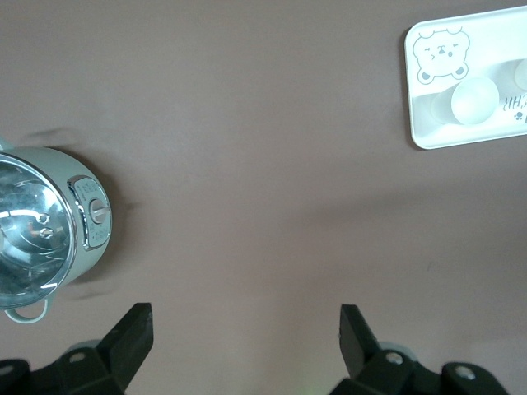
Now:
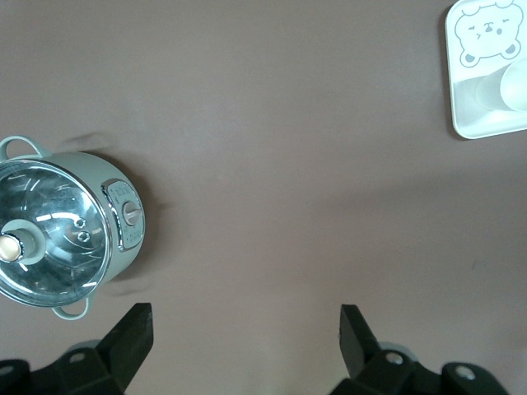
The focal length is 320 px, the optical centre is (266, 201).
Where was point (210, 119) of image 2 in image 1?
[183, 120]
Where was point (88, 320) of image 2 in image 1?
[45, 324]
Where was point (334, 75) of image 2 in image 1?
[304, 84]
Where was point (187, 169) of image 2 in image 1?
[157, 169]
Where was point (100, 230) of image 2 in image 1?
[63, 228]
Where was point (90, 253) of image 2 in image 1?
[50, 254]
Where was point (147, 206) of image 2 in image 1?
[115, 206]
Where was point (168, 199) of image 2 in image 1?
[137, 199]
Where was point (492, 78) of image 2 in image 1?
[444, 95]
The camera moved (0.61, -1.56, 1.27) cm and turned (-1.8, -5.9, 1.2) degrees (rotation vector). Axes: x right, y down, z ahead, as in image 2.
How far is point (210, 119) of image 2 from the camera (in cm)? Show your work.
In image 1: (183, 120)
Lens distortion: small
With the camera's turn undone = (183, 120) rotated by (1.8, 5.9, -1.2) degrees = (215, 112)
Shift in y = 112 - 119 = -7 px, too small to triangulate
Depth ≈ 57.4 cm
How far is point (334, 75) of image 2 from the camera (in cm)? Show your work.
In image 1: (304, 84)
Lens distortion: small
With the camera's turn undone = (304, 84) rotated by (1.8, 5.9, -1.2) degrees = (336, 69)
Shift in y = 69 - 75 = -6 px, too small to triangulate
Depth ≈ 54.4 cm
